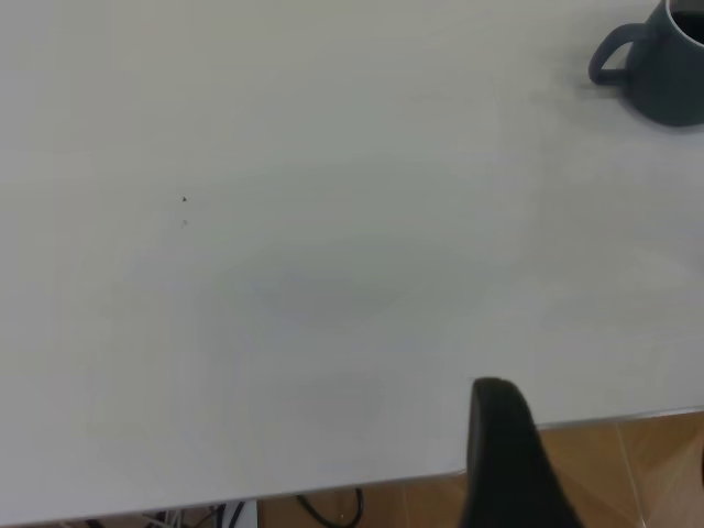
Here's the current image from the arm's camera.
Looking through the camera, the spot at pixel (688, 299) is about 514 millimeters away.
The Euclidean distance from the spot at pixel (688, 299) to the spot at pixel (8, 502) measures 510 millimeters.
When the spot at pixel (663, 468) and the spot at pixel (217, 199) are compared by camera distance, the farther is the spot at pixel (663, 468).
